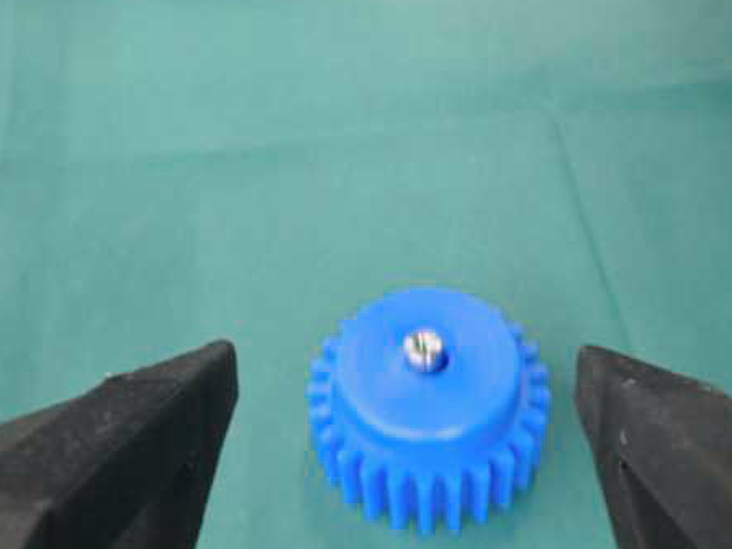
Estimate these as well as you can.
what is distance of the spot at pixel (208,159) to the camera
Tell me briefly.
Roughly 46 cm.
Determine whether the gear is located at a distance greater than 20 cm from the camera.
yes
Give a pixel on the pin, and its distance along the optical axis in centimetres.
(428,351), 33 cm
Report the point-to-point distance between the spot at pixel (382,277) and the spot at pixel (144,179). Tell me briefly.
Best guess: 12 cm.
